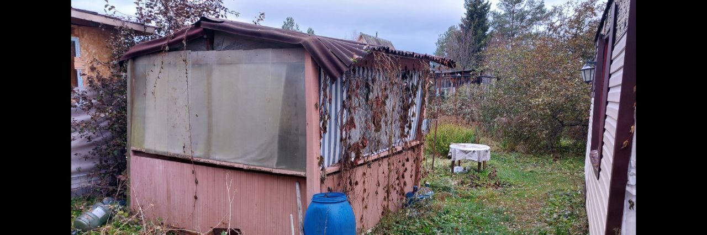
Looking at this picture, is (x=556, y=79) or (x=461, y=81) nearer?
(x=556, y=79)

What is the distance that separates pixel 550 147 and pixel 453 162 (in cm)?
381

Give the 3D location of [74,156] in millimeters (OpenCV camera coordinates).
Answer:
(-4350, 608, 6598)

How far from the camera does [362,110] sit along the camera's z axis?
5520mm

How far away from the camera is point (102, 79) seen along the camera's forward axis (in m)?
6.77

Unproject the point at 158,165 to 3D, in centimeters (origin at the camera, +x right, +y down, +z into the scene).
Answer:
(-262, 65, 569)

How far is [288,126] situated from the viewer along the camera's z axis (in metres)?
4.61

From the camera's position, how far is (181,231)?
559 cm

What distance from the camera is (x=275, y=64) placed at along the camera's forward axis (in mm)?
4594

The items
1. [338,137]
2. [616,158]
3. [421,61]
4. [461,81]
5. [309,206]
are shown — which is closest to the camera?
[616,158]

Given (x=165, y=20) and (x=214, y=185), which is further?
(x=165, y=20)

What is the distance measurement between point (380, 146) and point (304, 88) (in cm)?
201

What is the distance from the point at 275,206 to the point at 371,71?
6.97ft

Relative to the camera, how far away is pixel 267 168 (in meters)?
4.77

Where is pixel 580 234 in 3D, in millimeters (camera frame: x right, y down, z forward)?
(2691, 1393, 5016)

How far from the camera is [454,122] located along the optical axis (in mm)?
15188

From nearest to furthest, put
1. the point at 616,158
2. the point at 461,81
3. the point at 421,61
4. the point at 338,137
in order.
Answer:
the point at 616,158 → the point at 338,137 → the point at 421,61 → the point at 461,81

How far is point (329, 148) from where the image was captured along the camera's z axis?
493 centimetres

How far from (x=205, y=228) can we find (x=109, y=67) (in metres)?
3.62

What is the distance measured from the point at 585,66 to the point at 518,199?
2.58 metres

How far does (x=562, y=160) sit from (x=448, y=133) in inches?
120

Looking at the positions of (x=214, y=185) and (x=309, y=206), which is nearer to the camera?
(x=309, y=206)

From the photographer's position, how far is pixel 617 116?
2.87 metres
